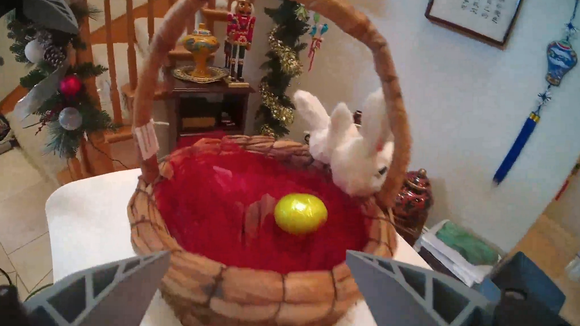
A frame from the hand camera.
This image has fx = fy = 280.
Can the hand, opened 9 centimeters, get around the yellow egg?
yes
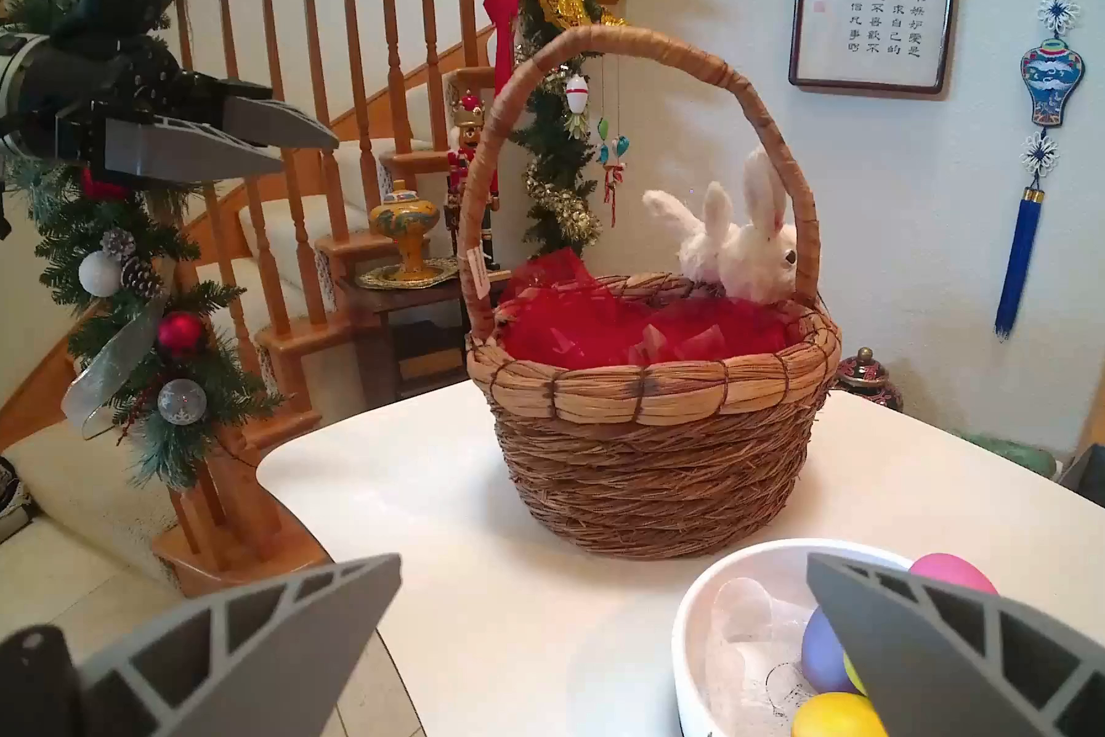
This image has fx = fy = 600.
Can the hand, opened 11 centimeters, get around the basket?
no
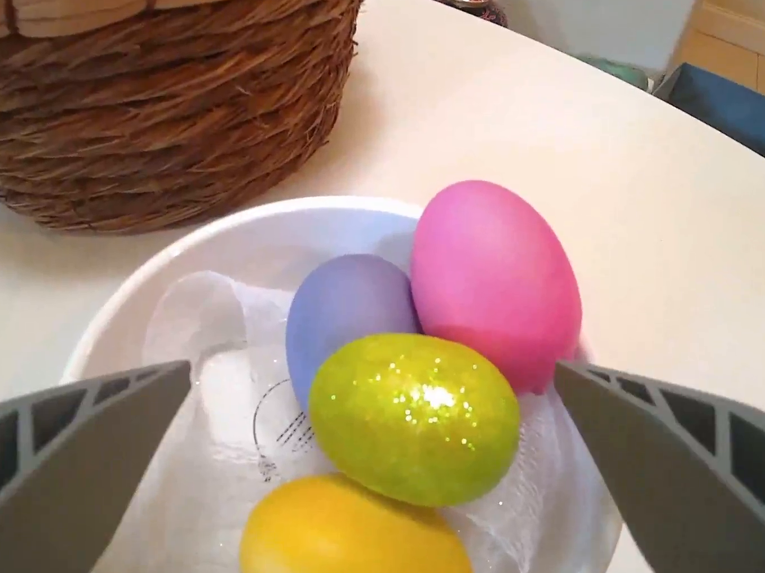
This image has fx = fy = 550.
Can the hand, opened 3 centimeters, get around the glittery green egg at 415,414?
no
